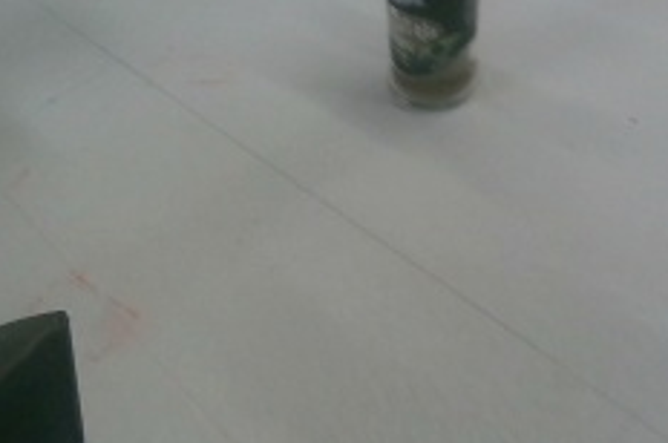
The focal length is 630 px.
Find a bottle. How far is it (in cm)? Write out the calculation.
Location: (430, 30)
Edge pixels: (390, 30), (476, 30)
Size in the image = 476 - 390 = 86 px
True size ≈ 3.5 cm
Depth = focal length × true size / size in the image = 630 × 3.5 / 86 = 25.6 cm
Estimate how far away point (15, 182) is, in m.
0.29
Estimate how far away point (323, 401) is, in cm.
20.9
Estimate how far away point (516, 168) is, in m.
0.26
